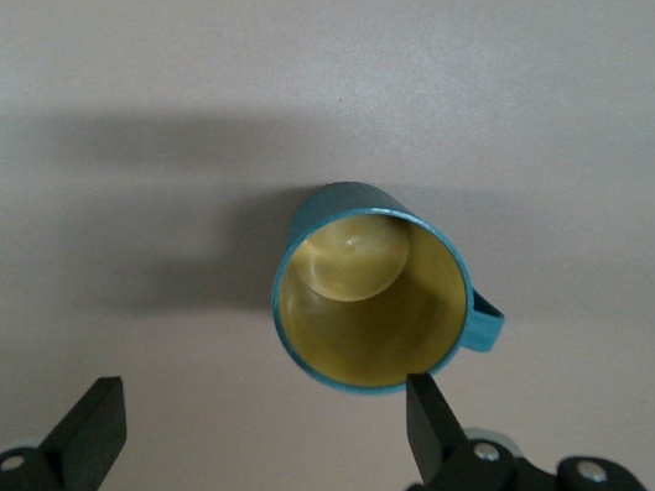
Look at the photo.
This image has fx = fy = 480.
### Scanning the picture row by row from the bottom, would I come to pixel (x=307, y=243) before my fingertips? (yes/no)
no

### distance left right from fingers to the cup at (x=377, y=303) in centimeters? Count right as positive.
+5.7

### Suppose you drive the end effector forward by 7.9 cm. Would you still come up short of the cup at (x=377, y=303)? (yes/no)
yes

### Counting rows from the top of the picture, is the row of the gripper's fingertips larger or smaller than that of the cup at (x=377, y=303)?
larger

